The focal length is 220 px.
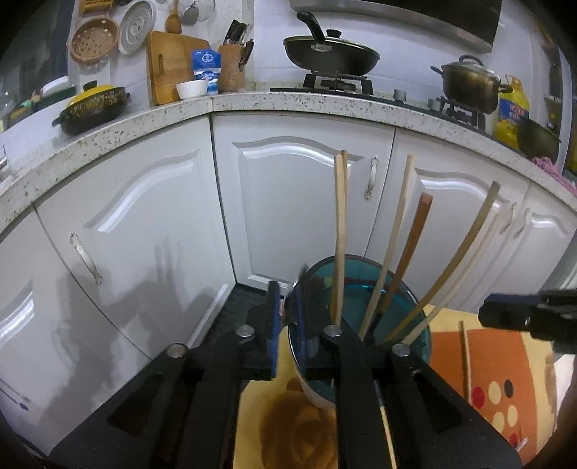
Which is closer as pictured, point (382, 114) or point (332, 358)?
point (332, 358)

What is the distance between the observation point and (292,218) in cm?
62.1

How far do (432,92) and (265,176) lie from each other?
2.815ft

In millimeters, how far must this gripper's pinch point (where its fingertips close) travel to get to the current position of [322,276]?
53

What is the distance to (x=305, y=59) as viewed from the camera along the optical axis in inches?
20.00

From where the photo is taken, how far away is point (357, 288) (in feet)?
0.63

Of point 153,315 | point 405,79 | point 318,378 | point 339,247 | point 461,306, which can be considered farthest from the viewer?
point 405,79

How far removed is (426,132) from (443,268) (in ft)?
1.38

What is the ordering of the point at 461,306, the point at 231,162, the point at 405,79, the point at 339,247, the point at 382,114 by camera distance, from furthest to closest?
the point at 405,79, the point at 461,306, the point at 231,162, the point at 382,114, the point at 339,247

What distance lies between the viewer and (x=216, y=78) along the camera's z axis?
25.07 inches

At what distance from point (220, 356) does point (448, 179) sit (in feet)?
1.84

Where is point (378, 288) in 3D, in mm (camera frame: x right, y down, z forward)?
(82, 46, 181)

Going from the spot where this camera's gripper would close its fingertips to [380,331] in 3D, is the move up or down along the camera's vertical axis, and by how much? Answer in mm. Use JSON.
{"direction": "down", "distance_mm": 58}

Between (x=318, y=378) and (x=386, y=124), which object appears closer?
(x=318, y=378)

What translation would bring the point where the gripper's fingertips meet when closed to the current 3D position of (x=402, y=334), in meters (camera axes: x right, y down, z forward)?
(0.106, 0.054, 0.036)

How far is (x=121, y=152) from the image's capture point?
0.28 meters

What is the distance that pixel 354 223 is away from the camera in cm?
56.9

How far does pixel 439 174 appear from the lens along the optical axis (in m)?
0.41

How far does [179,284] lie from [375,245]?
1.790ft

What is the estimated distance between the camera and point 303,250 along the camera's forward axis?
0.68 metres

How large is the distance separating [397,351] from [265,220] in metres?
0.61

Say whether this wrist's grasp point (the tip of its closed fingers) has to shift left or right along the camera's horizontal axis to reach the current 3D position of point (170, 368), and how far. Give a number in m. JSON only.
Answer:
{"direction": "left", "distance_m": 0.038}

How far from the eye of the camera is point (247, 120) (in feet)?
1.57

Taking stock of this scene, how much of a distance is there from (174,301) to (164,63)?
734 mm

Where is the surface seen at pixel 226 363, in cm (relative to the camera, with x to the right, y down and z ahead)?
(-1.9, 4.1, 6.1)

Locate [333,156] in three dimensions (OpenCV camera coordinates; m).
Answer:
(0.108, -0.183, 0.477)

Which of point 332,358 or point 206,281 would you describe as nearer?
point 332,358
